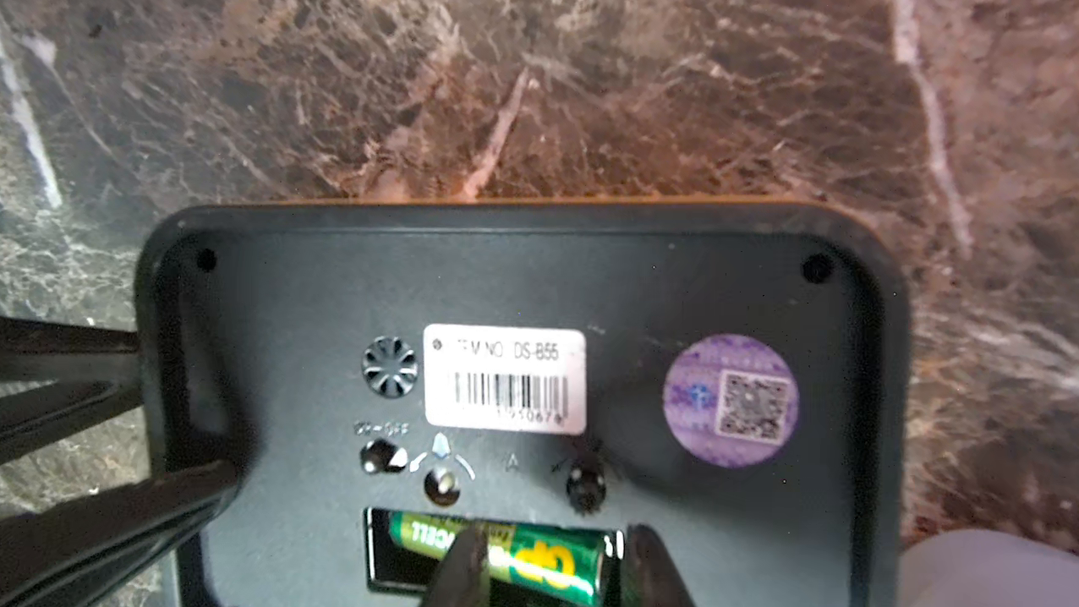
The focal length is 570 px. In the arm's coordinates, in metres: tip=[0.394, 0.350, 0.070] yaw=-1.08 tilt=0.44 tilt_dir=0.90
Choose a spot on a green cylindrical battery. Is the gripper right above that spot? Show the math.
Green cylindrical battery: at (535, 565)
Going straight down, the gripper lands at: (567, 505)
Error right in the picture ≈ -0.006 m
Error up in the picture ≈ -0.011 m
Picture right, in the arm's axes = (cos(yaw), sin(yaw)) = (cos(-1.08), sin(-1.08)) = (0.471, -0.882)
Picture up, in the arm's axes = (-sin(yaw), cos(yaw)) = (0.882, 0.471)
Move = error right * picture right + error up * picture up = -0.006 * (0.471, -0.882) + (-0.011) * (0.882, 0.471) = (-0.013, 0.000) m
Target = tip + move = (0.394, 0.350) + (-0.013, 0.000) = (0.381, 0.350) m
Distance to move = sqrt((-0.013)^2 + 0.000^2) = 0.013 m
Lined up (within 0.02 m)? 0.013 < 0.02, so yes
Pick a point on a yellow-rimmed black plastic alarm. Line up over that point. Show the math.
Yellow-rimmed black plastic alarm: at (710, 288)
Going straight down, the gripper lands at: (567, 505)
Error right in the picture ≈ 0.026 m
Error up in the picture ≈ 0.040 m
Picture right, in the arm's axes = (cos(yaw), sin(yaw)) = (cos(-1.08), sin(-1.08)) = (0.471, -0.882)
Picture up, in the arm's axes = (-sin(yaw), cos(yaw)) = (0.882, 0.471)
Move = error right * picture right + error up * picture up = 0.026 * (0.471, -0.882) + 0.040 * (0.882, 0.471) = (0.048, -0.004) m
Target = tip + move = (0.394, 0.350) + (0.048, -0.004) = (0.442, 0.346) m
Distance to move = sqrt(0.048^2 + (-0.004)^2) = 0.048 m
Already lined up (within 0.02 m)? 0.048 >= 0.02, so no
